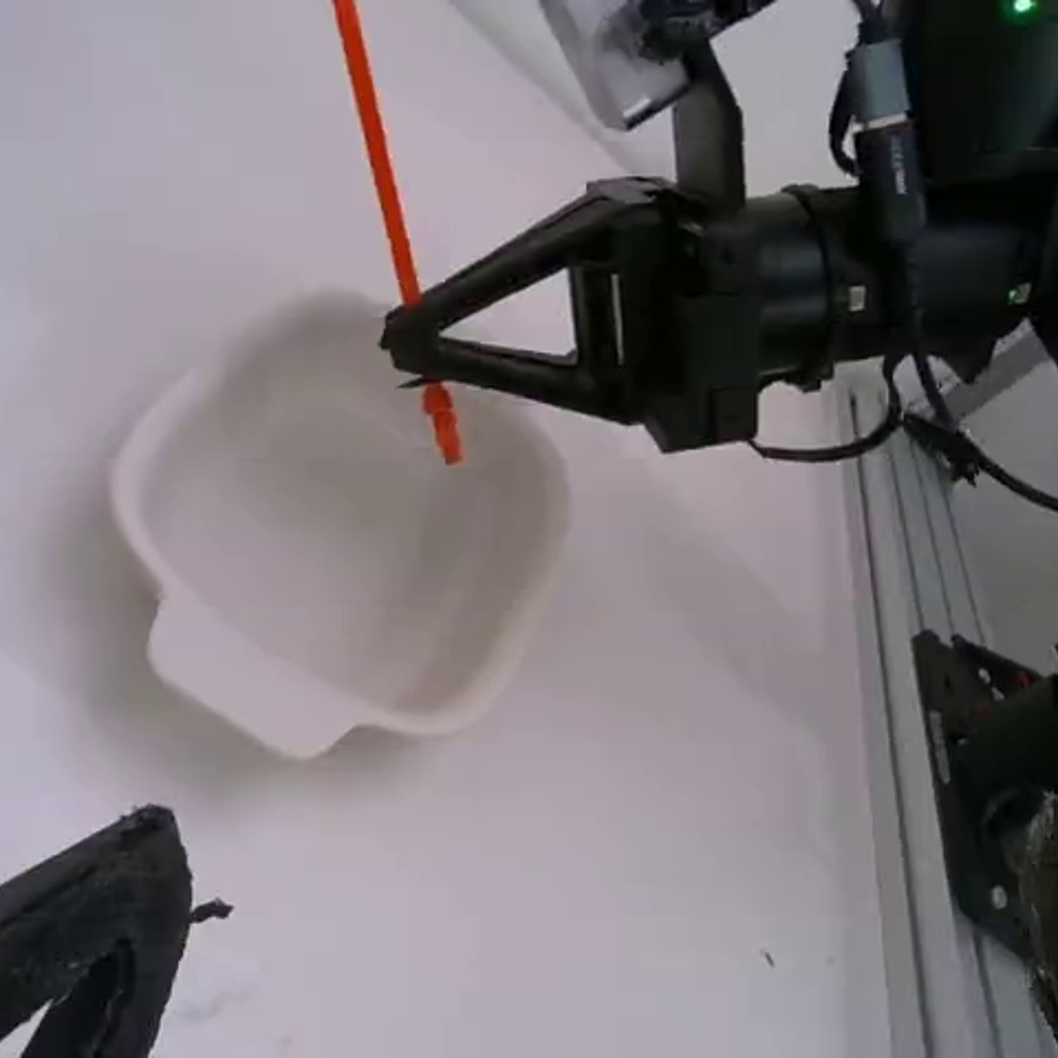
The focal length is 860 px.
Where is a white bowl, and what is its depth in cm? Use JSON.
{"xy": [349, 583], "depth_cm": 32.9}
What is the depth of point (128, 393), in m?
0.314
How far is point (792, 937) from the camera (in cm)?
38.1
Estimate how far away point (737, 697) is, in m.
0.460
